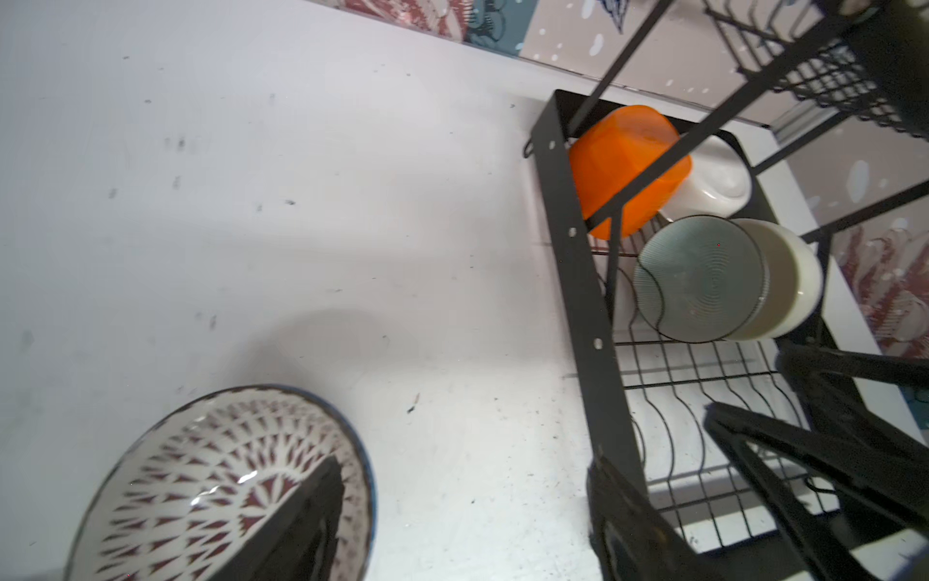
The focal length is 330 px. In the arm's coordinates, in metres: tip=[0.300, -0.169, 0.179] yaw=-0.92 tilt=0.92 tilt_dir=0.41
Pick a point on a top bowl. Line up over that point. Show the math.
Top bowl: pixel (216, 478)
Spot straight below the gripper: (390, 452)
Gap right in the image ≈ -0.094 m
Gap up in the image ≈ -0.009 m
Image right, in the arm's axes = (cos(yaw), sin(yaw)) = (cos(-0.92), sin(-0.92)) = (0.606, -0.796)
Image up, in the arm's axes = (-sin(yaw), cos(yaw)) = (0.796, 0.606)
Move = gap right × image right + gap up × image up = -0.094 × (0.606, -0.796) + (-0.009) × (0.796, 0.606) = (-0.064, 0.069) m
New position = tip + move = (0.300, -0.169) + (-0.064, 0.069) = (0.236, -0.100) m
Distance to move = √((-0.064)² + 0.069²) = 0.094 m
Lined up to begin with (within 0.02 m)? 0.094 ≥ 0.02, so no
